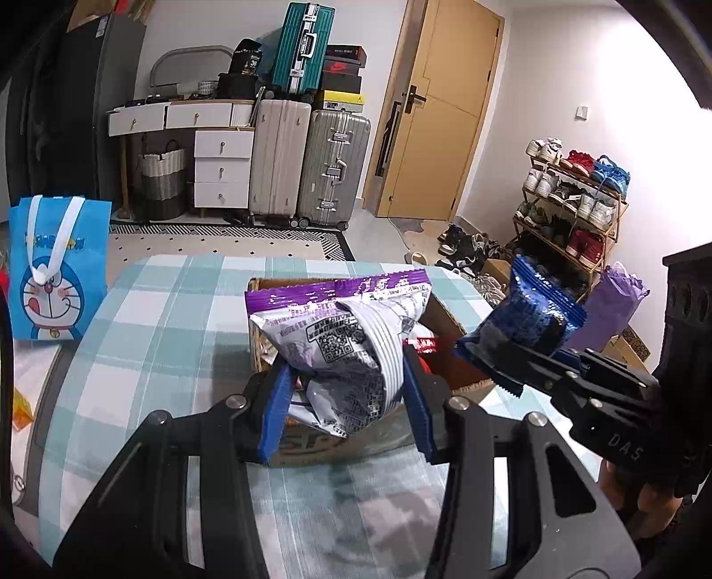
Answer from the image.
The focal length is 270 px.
Distance between the shoe rack at pixel (574, 200) and the blue-green checked cloth at pixel (147, 338) please
8.2 feet
Distance between the point at (341, 235) and the cardboard box at pixel (450, 324) please
6.1 feet
Distance between the point at (390, 382) and the point at (348, 248) please
6.3 feet
